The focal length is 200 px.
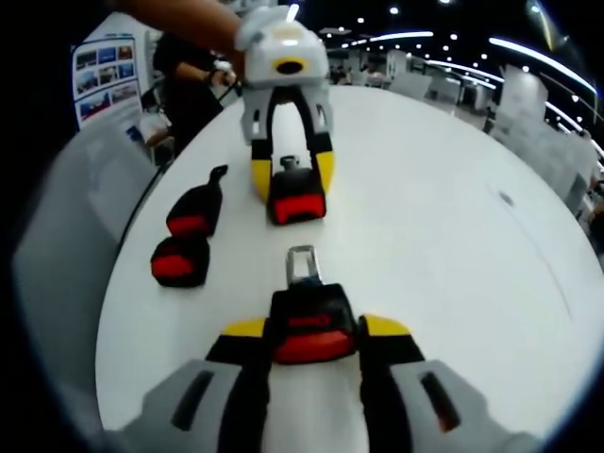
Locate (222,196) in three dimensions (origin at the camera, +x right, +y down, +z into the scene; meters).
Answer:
(-0.102, -0.041, 0.218)

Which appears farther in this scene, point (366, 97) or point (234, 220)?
point (366, 97)

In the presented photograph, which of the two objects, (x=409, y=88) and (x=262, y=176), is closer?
(x=262, y=176)

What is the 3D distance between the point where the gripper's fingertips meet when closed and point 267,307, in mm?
34

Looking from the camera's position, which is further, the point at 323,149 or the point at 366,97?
the point at 366,97

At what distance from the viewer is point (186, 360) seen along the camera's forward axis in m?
0.098

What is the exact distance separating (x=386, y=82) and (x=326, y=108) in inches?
204.76

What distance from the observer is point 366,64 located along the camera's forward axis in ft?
12.151

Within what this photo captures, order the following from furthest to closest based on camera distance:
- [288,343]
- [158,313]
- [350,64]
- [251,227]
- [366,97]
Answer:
[350,64]
[366,97]
[251,227]
[158,313]
[288,343]

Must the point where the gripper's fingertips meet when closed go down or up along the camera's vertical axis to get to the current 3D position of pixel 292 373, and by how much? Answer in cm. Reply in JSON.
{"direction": "down", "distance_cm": 2.5}

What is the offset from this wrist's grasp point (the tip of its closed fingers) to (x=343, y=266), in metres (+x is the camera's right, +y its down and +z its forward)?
(0.024, -0.034, 0.029)

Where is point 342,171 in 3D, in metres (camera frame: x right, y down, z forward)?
(0.046, -0.080, 0.256)

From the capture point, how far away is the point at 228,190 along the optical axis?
237 millimetres

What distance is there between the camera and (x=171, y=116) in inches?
30.69

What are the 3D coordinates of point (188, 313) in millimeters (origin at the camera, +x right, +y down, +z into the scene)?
(-93, 64, 125)

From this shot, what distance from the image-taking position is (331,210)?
0.658ft

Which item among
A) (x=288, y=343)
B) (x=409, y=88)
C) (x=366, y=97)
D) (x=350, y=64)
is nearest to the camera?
(x=288, y=343)

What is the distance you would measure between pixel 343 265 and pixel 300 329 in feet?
0.236

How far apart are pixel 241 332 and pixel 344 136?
37.7cm

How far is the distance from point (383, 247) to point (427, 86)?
137.3 cm

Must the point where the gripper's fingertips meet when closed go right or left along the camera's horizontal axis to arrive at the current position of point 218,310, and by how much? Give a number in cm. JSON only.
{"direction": "left", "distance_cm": 7.1}

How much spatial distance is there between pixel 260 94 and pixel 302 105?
46mm

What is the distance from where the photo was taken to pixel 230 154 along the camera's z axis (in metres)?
0.322

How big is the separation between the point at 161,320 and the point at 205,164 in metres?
0.272

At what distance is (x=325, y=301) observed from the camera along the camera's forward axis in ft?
0.357

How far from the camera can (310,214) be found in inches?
6.94

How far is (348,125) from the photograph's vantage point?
40.6 centimetres
